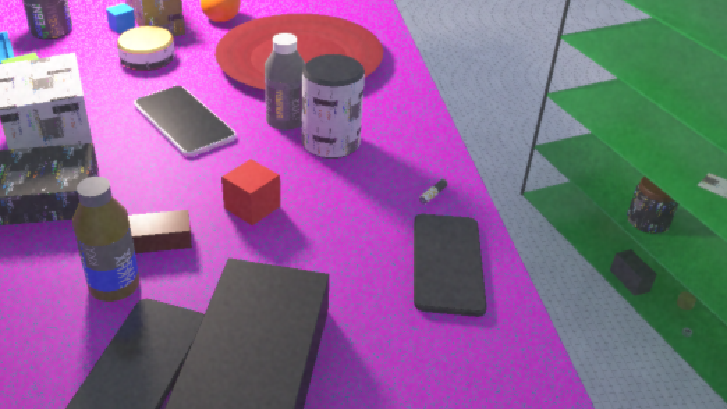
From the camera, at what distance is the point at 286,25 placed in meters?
1.177

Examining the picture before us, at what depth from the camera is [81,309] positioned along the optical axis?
70.4cm

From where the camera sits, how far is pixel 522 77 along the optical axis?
2.404 metres

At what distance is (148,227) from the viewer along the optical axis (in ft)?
2.511

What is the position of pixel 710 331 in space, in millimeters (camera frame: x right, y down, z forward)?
(692, 256, 1613)

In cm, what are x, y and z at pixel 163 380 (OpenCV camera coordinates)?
(-17.6, 15.5, 63.8)

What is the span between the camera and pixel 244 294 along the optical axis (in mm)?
665

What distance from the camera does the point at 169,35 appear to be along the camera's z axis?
108.4 cm

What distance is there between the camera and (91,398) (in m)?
0.618

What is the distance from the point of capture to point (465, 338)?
2.337 ft
